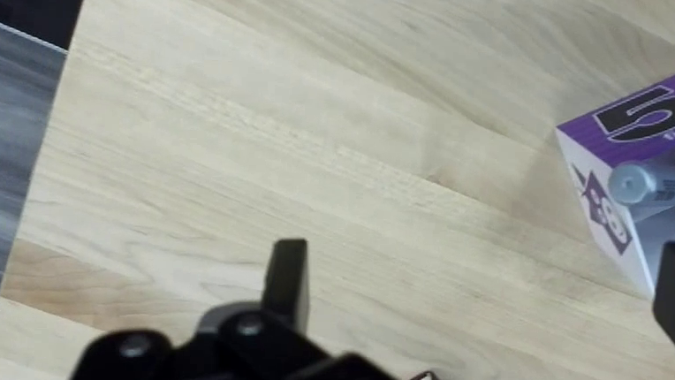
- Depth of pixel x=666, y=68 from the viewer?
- 14.2in
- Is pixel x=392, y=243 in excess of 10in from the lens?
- yes
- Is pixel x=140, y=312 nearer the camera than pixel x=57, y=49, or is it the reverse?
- pixel x=140, y=312
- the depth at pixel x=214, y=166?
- 14.8in
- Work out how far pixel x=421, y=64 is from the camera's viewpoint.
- 14.1in
